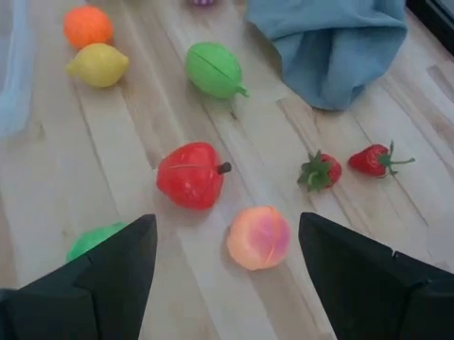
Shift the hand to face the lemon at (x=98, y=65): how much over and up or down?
Left: 11.2 cm, up: 4.8 cm.
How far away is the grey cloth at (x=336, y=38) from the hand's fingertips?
30.4 cm.
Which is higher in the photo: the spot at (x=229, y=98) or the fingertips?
The spot at (x=229, y=98).
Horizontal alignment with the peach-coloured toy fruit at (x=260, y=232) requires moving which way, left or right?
Right.
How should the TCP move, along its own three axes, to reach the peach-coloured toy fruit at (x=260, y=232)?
Right: 3.8 cm, down: 7.5 cm, forward: 11.7 cm.
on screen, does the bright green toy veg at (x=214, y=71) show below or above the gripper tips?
Above.
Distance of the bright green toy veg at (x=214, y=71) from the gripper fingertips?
23.1 cm.
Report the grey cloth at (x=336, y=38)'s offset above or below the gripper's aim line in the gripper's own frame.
Up: 7.5 cm.
